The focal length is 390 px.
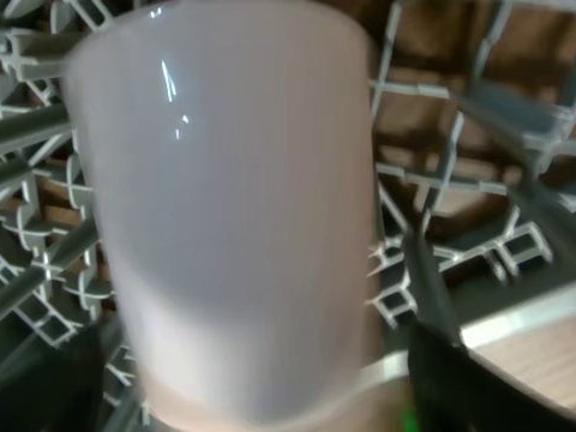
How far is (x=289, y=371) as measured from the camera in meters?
0.103

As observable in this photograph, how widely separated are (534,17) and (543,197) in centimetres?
7.3

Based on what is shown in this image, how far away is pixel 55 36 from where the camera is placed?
120 mm

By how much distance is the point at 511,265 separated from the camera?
0.198 m

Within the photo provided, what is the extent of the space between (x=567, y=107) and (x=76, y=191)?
0.233 metres

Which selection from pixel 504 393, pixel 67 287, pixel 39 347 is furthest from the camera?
pixel 39 347

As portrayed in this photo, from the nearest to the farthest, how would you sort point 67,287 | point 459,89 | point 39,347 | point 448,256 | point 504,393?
point 504,393 < point 459,89 < point 448,256 < point 67,287 < point 39,347

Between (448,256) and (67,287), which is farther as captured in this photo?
(67,287)

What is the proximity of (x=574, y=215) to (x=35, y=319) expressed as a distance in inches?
12.63

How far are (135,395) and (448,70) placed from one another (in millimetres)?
269

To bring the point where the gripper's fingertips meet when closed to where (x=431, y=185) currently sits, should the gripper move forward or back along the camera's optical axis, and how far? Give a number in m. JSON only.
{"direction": "forward", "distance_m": 0.086}

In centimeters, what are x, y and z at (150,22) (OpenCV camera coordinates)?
(-2.9, -4.1, 7.9)

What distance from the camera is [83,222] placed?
22.5 cm

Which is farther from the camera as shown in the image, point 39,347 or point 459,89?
point 39,347

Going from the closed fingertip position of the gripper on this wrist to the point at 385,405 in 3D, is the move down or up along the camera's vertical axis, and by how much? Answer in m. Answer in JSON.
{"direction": "down", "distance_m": 0.094}

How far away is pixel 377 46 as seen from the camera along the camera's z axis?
176mm

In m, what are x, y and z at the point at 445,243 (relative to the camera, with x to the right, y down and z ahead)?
(0.081, 0.014, 0.207)

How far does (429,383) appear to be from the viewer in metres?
0.087

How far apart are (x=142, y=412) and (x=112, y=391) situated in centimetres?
4.5

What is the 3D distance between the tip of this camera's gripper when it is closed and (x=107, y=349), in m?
0.146

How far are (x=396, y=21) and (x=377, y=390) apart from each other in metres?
0.221

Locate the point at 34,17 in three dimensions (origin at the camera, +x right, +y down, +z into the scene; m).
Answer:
(-0.125, -0.098, 0.181)

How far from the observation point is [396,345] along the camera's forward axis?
0.217 metres

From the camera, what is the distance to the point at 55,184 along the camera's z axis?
227 millimetres

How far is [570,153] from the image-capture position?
0.610ft

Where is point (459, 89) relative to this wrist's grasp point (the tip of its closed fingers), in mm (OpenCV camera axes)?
(77, -86, 69)

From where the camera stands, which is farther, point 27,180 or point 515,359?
point 515,359
